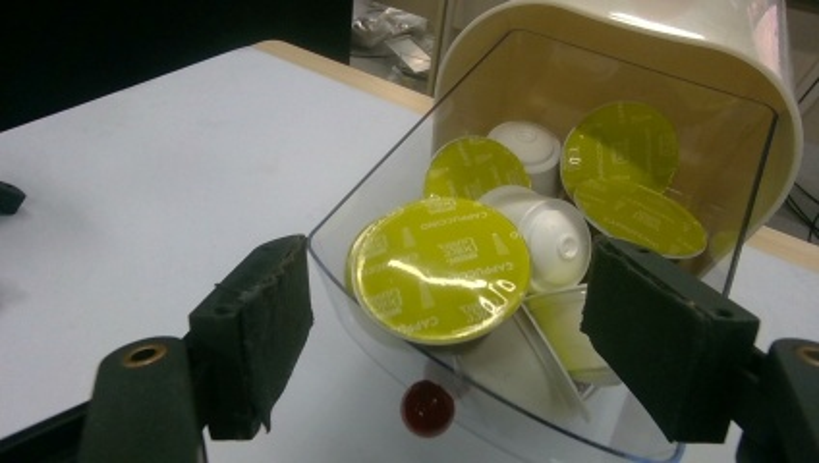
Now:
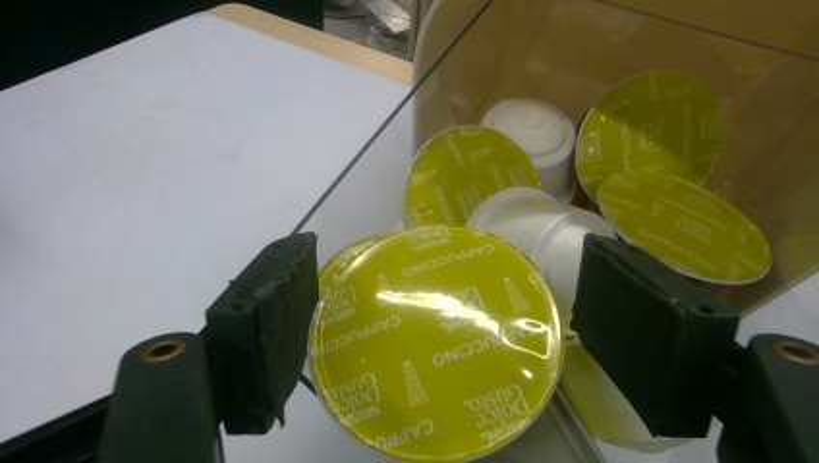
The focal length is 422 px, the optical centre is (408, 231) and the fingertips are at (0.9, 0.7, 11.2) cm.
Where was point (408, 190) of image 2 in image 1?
[427, 181]
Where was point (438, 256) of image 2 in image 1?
[446, 217]
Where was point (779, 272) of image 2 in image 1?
[710, 253]
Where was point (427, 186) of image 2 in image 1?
[442, 179]
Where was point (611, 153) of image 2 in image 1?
[588, 164]
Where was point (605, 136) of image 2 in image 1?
[584, 150]
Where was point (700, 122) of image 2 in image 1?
[658, 142]
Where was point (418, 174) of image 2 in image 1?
[435, 170]
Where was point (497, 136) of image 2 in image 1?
[498, 145]
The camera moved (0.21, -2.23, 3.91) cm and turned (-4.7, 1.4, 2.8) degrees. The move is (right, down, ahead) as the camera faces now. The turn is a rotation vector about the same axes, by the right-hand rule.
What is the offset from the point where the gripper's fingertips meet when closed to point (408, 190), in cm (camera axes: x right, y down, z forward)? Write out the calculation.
In image 1: (427, 181)
Lens distortion: small
Corrected for the turn = (427, 181) rotated by (4.7, -1.4, -2.8) degrees = (414, 145)
Disparity in y = 145 − 190 = -45 px
Pixels from centre = 145 − 231 = -86 px
Depth = (focal length × move down − pixels from centre × move ahead) ÷ disparity = (422 × (-2.23) − (-86) × 3.91) ÷ (-45) = (-941.06 − (-336.26)) ÷ (-45) = -604.8 ÷ (-45) = 13.4 cm
Right of the camera = (x − centre x) × depth ÷ focal length = (408 − 408) × 13.4 ÷ 422 = 0.0 cm
Down from the camera = (y − centre y) × depth ÷ focal length = (190 − 231) × 13.4 ÷ 422 = -1.3 cm
From the fingertips = (right, down, depth) − fingertips = (0.0, -1.3, 13.4) − (0.9, 0.7, 11.2) = (-0.9, -2.0, 2.2) cm
Is that point where the fingertips would close? no
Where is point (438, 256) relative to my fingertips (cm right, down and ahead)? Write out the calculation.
In image 1: (446, 217)
Lens distortion: small
Corrected for the turn = (446, 217) rotated by (4.7, -1.4, -2.8) degrees = (434, 181)
Disparity in y = 181 − 256 = -75 px
Pixels from centre = 181 − 231 = -50 px
Depth = (focal length × move down − pixels from centre × move ahead) ÷ disparity = (422 × (-2.23) − (-50) × 3.91) ÷ (-75) = (-941.06 − (-195.5)) ÷ (-75) = -745.56 ÷ (-75) = 9.9 cm
Right of the camera = (x − centre x) × depth ÷ focal length = (438 − 408) × 9.9 ÷ 422 = 0.7 cm
Down from the camera = (y − centre y) × depth ÷ focal length = (256 − 231) × 9.9 ÷ 422 = 0.6 cm
From the fingertips = (right, down, depth) − fingertips = (0.7, 0.6, 9.9) − (0.9, 0.7, 11.2) = (-0.2, -0.1, -1.3) cm
Is that point where the fingertips would close? yes
